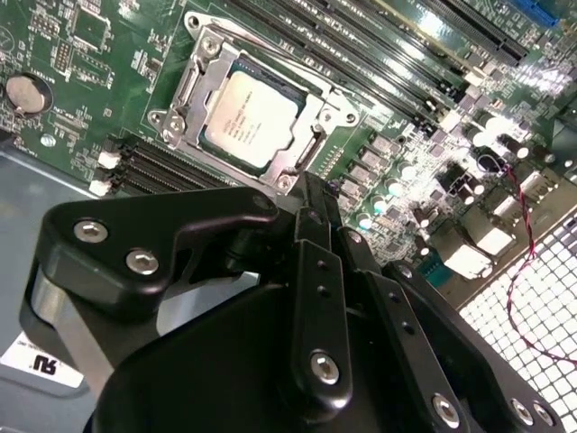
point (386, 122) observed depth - 20 cm
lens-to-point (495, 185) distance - 21 cm
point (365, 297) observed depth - 10 cm
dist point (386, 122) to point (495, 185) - 8 cm
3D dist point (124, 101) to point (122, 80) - 1 cm
